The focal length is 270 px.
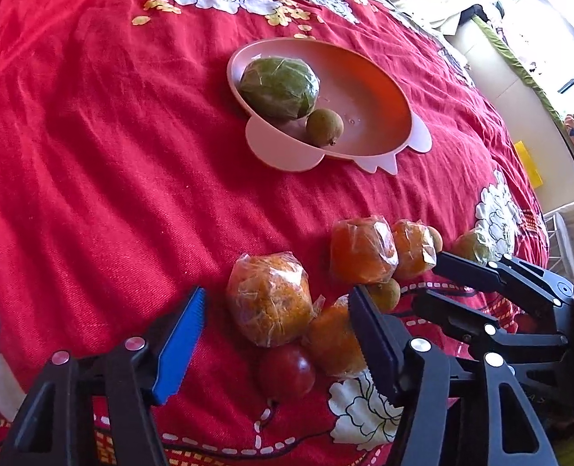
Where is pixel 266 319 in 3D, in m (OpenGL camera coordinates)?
(-0.008, -0.036, -0.109)

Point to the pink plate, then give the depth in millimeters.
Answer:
(364, 89), 220 millimeters

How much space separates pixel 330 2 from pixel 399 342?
1.445ft

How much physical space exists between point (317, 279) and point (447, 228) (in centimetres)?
14.1

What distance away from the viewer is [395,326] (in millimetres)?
87

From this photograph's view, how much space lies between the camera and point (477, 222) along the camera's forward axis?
8.90 inches

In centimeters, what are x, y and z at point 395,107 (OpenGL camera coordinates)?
(9.7, 11.0, -20.9)

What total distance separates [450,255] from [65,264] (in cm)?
22.3

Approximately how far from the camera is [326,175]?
0.170m

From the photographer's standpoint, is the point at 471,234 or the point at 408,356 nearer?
the point at 408,356

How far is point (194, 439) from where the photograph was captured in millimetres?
88

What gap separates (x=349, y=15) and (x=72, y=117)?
0.414 metres

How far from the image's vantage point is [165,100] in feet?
0.452

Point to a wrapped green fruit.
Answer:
(279,87)

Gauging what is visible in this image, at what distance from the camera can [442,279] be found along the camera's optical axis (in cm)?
18.6

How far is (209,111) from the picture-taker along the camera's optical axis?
0.483 feet

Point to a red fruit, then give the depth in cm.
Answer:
(286, 374), 11.0 cm

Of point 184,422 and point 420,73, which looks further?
point 420,73

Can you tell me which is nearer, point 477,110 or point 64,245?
point 64,245

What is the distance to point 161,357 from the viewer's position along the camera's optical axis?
0.068m

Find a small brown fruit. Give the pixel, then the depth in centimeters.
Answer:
(324, 127), 16.7 centimeters
